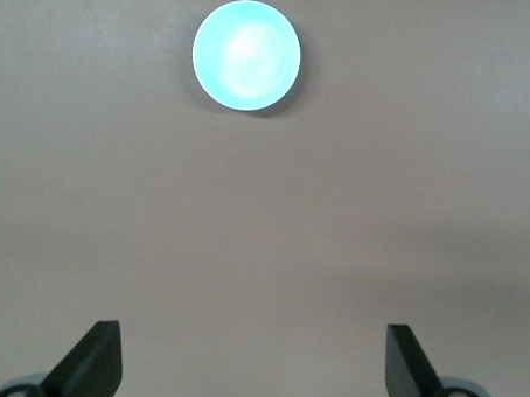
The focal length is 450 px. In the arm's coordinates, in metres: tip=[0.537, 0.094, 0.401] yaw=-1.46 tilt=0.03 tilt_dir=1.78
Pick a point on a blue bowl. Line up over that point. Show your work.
Blue bowl: pixel (246, 48)
Spot straight below the gripper: (287, 179)
Gap right in the picture: about -0.045 m
Gap up in the picture: about 0.158 m
Picture right, in the arm's axes = (cos(yaw), sin(yaw)) = (cos(-1.46), sin(-1.46)) = (0.111, -0.994)
Picture up, in the arm's axes = (-sin(yaw), cos(yaw)) = (0.994, 0.111)
Move = gap right * picture right + gap up * picture up = -0.045 * (0.111, -0.994) + 0.158 * (0.994, 0.111) = (0.152, 0.062) m
Goal = tip + move = (0.537, 0.094) + (0.152, 0.062) = (0.689, 0.156) m
Length of the move = sqrt(0.152^2 + 0.062^2) = 0.164 m
Lined up already (within 0.02 m)? 0.164 >= 0.02, so no
